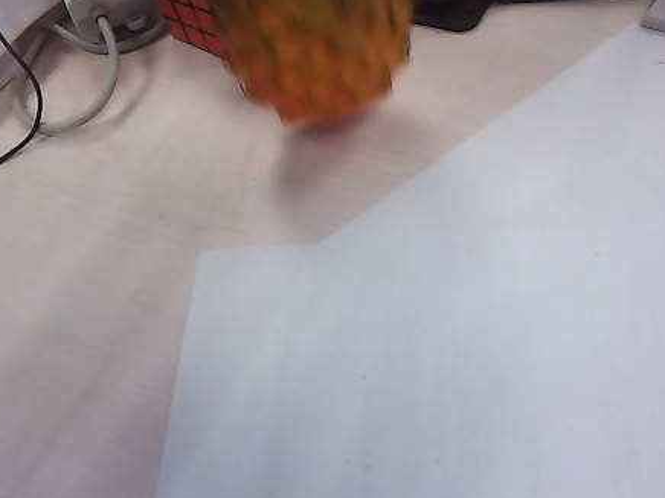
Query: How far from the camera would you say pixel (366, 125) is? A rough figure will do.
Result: Somewhere near 41cm.
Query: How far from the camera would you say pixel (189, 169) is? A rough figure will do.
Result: Somewhere near 42cm.
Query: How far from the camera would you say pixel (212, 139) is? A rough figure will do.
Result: Somewhere near 43cm.
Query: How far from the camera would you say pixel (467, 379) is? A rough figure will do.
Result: Somewhere near 31cm.
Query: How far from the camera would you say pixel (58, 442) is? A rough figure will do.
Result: Somewhere near 33cm.
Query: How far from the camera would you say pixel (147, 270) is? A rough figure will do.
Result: Somewhere near 38cm.
